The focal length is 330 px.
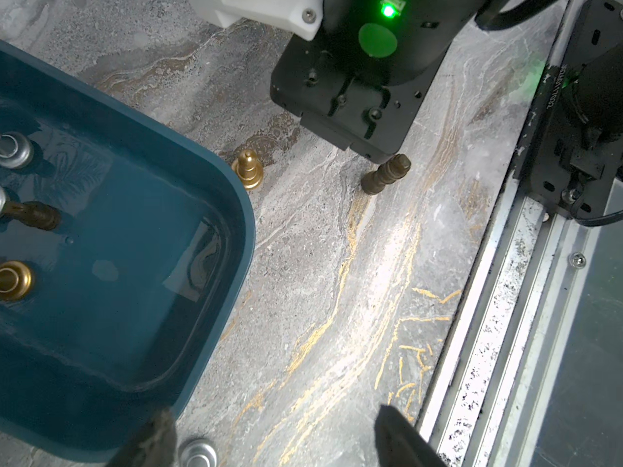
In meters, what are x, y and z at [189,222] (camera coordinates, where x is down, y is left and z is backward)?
(-0.008, 0.089, -0.232)

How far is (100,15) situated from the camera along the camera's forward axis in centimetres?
24.0

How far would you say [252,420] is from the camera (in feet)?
0.745

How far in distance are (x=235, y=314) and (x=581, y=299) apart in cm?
27.6

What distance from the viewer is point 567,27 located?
0.329 m

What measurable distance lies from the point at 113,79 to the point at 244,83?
98 millimetres

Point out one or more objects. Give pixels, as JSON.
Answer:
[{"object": "dark teal storage box", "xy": [232, 226]}]

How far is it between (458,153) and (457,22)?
17.6 centimetres

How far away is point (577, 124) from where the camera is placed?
11.74 inches

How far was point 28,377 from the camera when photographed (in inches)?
7.04

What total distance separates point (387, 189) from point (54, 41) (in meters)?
0.275

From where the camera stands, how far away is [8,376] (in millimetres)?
171

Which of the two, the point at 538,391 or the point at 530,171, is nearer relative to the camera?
the point at 538,391

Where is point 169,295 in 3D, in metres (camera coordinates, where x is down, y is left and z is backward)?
(0.041, 0.101, -0.223)

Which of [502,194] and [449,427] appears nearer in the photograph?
[449,427]

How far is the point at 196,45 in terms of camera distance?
0.831 ft

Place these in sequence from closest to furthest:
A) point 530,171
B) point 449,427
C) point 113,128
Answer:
point 113,128 → point 449,427 → point 530,171

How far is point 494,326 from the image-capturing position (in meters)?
0.274
